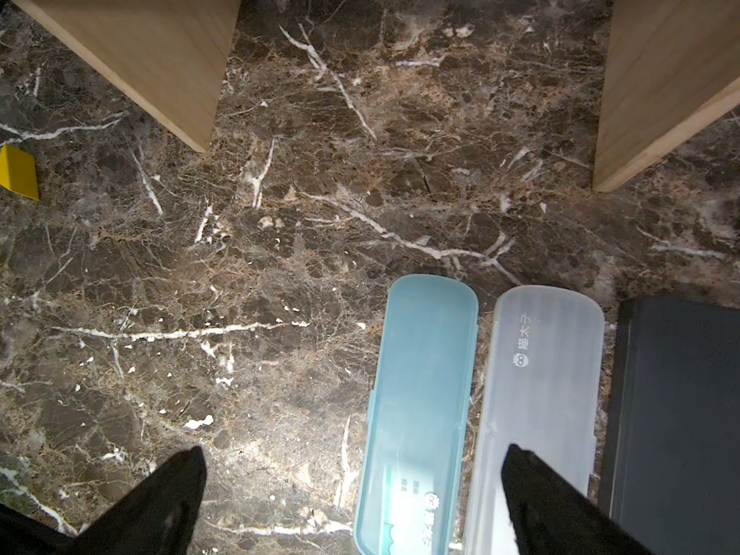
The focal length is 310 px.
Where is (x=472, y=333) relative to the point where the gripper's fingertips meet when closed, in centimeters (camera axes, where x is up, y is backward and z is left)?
(1.1, -16.2, -8.8)

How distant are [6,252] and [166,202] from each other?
223 mm

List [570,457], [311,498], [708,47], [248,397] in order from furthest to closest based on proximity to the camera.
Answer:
[248,397] > [311,498] > [570,457] > [708,47]

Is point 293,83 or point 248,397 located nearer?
point 248,397

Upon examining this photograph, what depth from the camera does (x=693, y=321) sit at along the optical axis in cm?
23.3

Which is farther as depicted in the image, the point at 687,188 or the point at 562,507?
the point at 687,188

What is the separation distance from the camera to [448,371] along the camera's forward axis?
252mm

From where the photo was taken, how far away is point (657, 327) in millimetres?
236

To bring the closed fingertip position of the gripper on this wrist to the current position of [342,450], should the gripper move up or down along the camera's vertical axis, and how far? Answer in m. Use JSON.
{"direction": "down", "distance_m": 0.088}

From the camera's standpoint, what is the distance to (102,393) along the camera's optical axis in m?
0.30

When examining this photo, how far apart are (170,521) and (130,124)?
425 millimetres

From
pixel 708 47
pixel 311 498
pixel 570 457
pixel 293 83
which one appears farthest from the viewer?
pixel 293 83

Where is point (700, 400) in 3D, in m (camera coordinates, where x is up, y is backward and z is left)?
(-0.078, -0.226, -0.224)

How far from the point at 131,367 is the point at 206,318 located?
9.7 cm

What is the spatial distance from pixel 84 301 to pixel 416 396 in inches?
14.47

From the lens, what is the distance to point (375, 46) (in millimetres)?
322

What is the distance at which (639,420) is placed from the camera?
0.23 m

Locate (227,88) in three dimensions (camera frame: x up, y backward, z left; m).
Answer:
(0.195, -0.339, 0.159)

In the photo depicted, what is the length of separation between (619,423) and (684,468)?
0.137 feet

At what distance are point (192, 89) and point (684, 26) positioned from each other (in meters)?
0.38

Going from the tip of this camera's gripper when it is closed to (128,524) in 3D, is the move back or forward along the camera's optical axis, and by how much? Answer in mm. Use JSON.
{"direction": "back", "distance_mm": 33}

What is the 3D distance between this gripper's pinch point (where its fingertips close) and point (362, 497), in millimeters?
190

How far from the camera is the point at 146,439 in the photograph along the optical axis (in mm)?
292

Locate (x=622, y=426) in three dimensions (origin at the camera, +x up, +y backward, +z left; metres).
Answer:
(-0.098, -0.231, -0.177)

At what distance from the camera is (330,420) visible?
0.27 m

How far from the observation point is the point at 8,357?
1.071 ft

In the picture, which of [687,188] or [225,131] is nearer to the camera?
[687,188]
